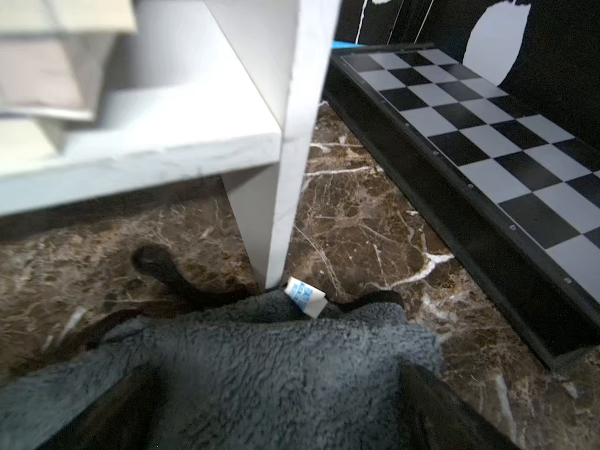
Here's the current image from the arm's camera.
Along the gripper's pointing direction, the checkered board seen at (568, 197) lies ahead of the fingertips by 5in.
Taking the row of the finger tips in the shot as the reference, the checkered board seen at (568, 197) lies above it.
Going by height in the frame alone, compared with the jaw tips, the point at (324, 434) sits lower.
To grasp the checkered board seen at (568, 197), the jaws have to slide right.
